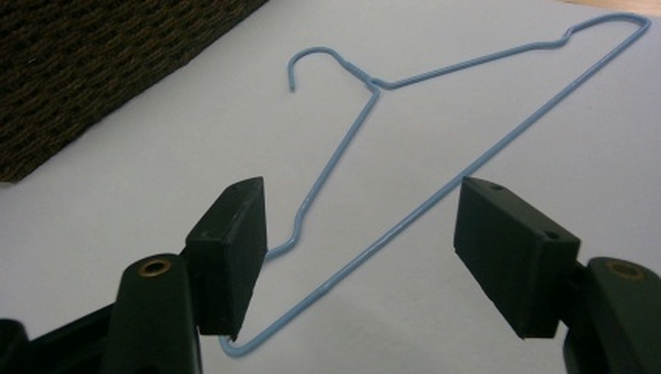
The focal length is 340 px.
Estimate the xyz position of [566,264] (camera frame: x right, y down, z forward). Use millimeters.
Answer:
(48, 16, 68)

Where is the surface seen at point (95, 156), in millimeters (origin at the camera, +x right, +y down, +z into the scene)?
(-203, -26, 292)

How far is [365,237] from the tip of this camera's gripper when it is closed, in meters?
0.102

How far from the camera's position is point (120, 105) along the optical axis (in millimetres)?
324

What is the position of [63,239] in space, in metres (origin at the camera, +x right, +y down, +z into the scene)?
(-0.196, 0.039, 0.247)

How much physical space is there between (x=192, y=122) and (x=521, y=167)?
0.859ft

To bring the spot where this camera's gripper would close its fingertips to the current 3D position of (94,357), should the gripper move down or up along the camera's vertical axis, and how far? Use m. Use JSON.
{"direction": "down", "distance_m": 0.024}

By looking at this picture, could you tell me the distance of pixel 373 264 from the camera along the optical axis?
0.657ft

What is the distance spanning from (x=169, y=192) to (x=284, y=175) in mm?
90

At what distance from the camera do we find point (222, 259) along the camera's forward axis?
69mm

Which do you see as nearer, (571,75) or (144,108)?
(571,75)

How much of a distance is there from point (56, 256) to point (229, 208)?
0.773 feet

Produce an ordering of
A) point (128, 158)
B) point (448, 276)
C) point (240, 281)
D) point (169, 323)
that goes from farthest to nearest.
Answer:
point (128, 158) → point (448, 276) → point (240, 281) → point (169, 323)

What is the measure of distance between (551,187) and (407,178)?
8.7 centimetres

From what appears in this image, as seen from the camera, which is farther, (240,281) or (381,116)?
(381,116)

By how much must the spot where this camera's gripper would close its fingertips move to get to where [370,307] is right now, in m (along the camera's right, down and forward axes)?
(0.013, 0.060, 0.074)

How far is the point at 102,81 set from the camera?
30.2 cm

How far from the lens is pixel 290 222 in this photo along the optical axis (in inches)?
8.89

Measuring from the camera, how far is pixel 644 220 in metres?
0.189

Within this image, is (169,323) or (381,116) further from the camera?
(381,116)

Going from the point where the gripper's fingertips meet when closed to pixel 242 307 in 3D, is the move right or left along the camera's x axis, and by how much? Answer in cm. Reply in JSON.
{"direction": "left", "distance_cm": 2.9}

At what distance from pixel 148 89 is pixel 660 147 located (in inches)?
16.29

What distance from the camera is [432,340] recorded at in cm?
17.2

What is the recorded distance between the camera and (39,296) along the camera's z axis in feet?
0.732

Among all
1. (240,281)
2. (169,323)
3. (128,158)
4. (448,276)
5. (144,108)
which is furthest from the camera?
(144,108)

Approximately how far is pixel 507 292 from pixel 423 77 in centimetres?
23.7

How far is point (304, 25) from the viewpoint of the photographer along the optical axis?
0.357 m
